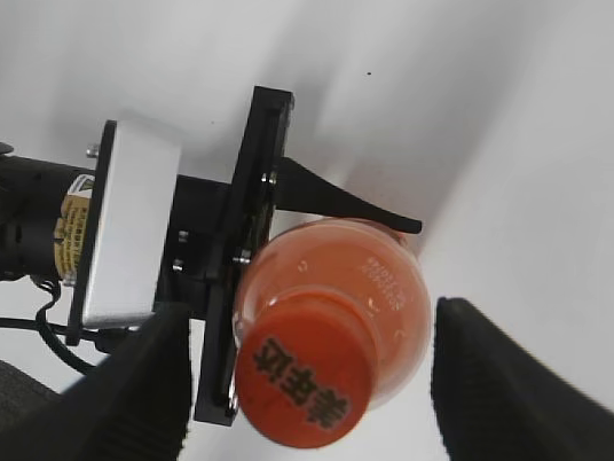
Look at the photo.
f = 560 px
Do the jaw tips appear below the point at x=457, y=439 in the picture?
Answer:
No.
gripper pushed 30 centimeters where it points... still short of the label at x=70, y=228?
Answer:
No
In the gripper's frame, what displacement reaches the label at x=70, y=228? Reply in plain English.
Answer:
The fingertips will meet the label at x=70, y=228 after a gripper-frame move of 105 millimeters left, 31 millimeters down and 129 millimeters forward.
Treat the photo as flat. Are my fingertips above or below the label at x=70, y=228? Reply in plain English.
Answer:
The fingertips appear below the label at x=70, y=228 in the photo.
